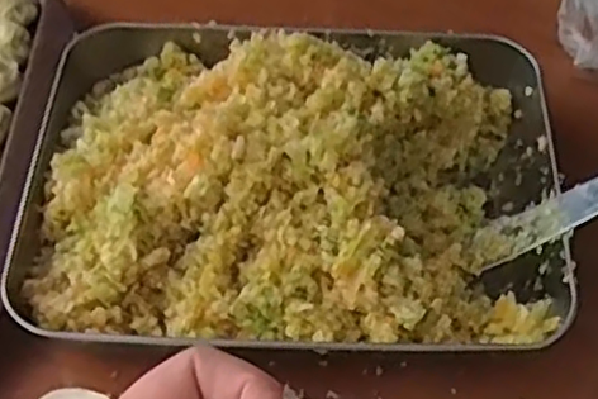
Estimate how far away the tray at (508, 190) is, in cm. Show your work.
Edge pixels: (8, 244), (574, 262)
Actual size ≈ 27.5 cm
Size in pixels = √((574 − 8)² + (262 − 244)²) = 566 px
Focal length ≈ 810 px
Distance from the camera = focal length × actual size / size in pixels = 810 × 27.5 / 566 = 39.4 cm
